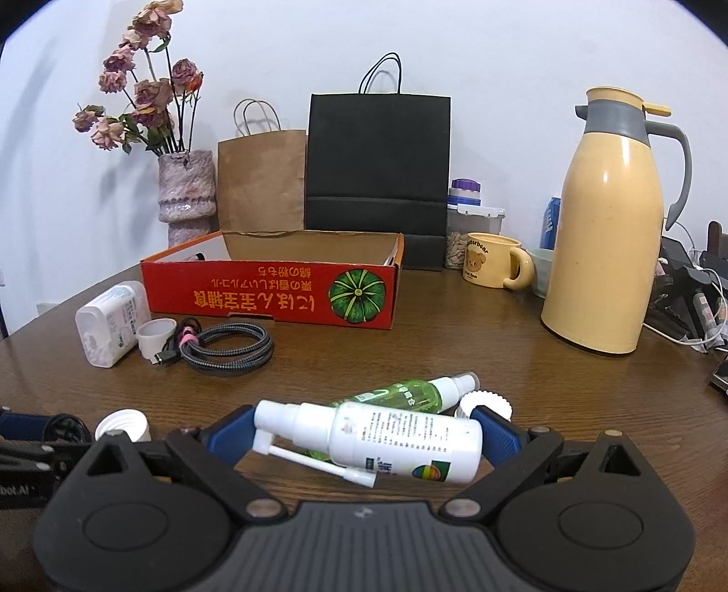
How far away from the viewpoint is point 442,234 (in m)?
0.575

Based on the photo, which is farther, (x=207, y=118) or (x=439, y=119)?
(x=207, y=118)

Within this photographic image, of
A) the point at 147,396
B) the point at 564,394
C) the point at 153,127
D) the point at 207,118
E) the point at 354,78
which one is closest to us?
the point at 147,396

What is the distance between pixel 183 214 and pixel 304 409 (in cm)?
63.0

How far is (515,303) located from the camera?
1.492ft

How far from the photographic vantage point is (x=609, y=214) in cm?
27.0

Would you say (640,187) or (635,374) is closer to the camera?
(640,187)

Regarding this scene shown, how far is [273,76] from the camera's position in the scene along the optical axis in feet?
1.855

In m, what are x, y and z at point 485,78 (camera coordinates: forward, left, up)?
(0.534, -0.254, 0.528)

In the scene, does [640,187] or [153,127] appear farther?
[153,127]

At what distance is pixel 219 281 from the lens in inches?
14.05

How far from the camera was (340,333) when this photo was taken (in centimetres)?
35.0

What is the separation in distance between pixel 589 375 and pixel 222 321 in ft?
1.322

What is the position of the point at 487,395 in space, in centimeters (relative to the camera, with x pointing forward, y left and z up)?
(22.6, -8.6, -4.7)

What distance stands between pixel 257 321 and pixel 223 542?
0.346 m

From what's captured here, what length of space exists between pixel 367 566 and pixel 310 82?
77.6 cm

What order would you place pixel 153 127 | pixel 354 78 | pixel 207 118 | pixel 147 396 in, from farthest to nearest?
1. pixel 207 118
2. pixel 354 78
3. pixel 153 127
4. pixel 147 396

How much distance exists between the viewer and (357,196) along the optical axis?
564 millimetres

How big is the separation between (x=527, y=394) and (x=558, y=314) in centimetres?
15.2

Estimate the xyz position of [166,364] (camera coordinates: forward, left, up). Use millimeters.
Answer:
(278, 187, -33)

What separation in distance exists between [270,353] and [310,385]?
0.058 meters

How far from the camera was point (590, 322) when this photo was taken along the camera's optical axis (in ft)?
1.039

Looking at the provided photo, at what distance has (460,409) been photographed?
21.8 centimetres
